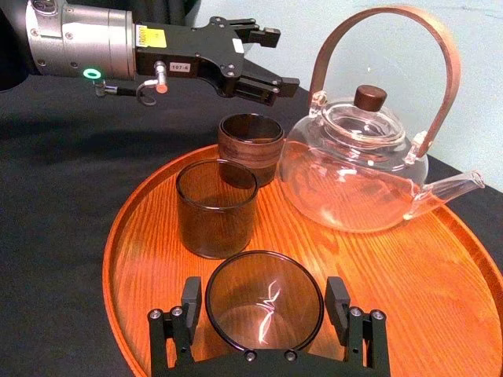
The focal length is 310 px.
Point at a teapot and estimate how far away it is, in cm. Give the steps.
Pixel: (351, 172)
Edges: (349, 18), (390, 227)
Apparent size = √((390 - 349)² + (227 - 18)²) = 213 px
True size ≈ 19.0 cm
Depth = focal length × true size / apparent size = 310 × 19.0 / 213 = 27.7 cm
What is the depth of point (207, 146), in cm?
41.5
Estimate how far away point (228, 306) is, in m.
0.197
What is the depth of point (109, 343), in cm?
20.4
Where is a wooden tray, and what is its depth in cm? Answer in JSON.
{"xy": [425, 271], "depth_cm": 27.4}
